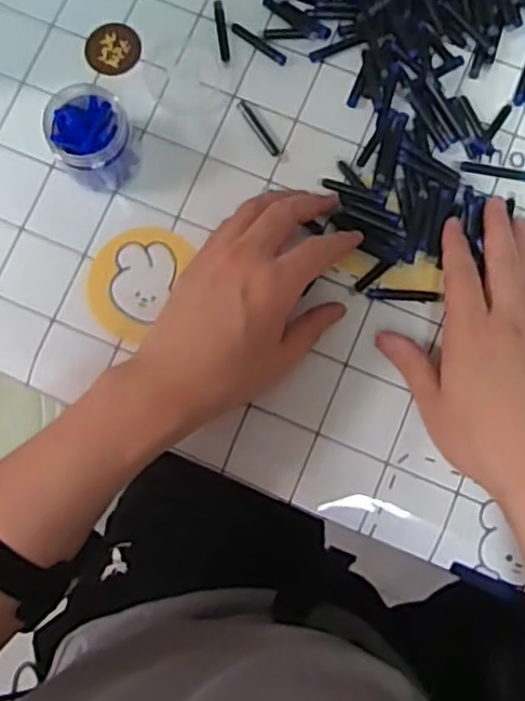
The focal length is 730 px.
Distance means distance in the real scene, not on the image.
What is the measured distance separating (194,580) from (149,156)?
13.89 inches

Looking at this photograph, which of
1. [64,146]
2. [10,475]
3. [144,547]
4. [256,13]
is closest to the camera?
[10,475]

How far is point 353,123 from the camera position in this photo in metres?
0.507

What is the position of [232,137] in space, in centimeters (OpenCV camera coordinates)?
(-2.1, -15.0, 50.9)

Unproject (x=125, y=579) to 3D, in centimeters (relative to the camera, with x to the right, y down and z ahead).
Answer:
(-11.4, 19.0, 62.2)

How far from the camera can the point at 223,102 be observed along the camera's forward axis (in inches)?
20.15

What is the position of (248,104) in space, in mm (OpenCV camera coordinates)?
(-10, -174, 511)

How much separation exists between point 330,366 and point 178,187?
0.162 metres

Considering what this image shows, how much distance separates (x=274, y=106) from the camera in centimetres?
51.2

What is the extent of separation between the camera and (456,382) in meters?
0.422

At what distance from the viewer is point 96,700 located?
1.293 feet

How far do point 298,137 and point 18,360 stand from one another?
0.803 feet

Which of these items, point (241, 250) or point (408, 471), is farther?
point (408, 471)

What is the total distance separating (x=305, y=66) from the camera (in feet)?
1.687

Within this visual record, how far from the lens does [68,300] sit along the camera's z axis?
0.494 meters

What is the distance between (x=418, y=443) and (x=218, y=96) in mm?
277

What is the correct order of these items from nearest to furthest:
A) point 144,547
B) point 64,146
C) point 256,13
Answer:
1. point 64,146
2. point 256,13
3. point 144,547

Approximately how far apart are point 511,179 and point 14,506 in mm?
380

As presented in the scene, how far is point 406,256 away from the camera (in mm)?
486

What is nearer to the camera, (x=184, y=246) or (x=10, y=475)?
(x=10, y=475)

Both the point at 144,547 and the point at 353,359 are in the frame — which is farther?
the point at 144,547

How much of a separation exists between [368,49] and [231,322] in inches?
9.40

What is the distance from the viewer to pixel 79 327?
491 mm
